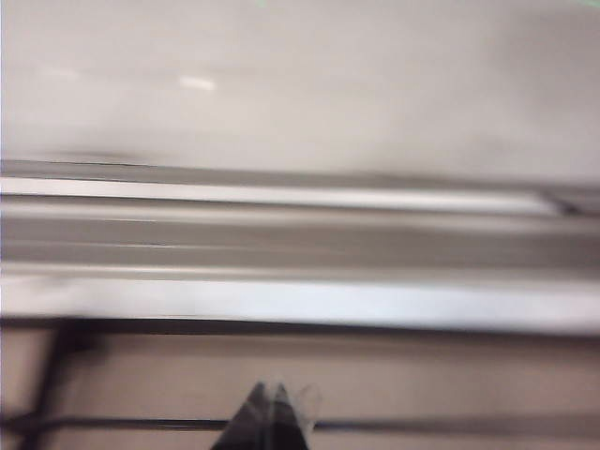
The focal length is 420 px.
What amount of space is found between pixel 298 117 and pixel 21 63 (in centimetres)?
16.4

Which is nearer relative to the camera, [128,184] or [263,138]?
[263,138]

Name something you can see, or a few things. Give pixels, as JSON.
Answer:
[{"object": "tray", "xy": [300, 300]}]

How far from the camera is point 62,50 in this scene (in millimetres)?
239

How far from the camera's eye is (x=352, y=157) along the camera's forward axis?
30.3 cm

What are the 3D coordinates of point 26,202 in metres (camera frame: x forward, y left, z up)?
(0.334, 0.220, 0.018)

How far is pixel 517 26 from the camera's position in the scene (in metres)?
0.225

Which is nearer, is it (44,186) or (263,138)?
(263,138)

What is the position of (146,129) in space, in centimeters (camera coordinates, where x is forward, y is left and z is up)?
(28.5, 10.8, 6.4)

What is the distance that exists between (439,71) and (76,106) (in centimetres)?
22.4

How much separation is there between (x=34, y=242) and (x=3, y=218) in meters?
0.032

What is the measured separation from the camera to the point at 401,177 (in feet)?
1.054

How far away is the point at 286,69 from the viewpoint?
0.247 meters

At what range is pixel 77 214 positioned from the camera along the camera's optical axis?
335 millimetres

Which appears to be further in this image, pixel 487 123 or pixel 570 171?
pixel 570 171

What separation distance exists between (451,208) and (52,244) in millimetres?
312

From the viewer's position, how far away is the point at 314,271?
313 mm

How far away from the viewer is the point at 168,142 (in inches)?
11.60
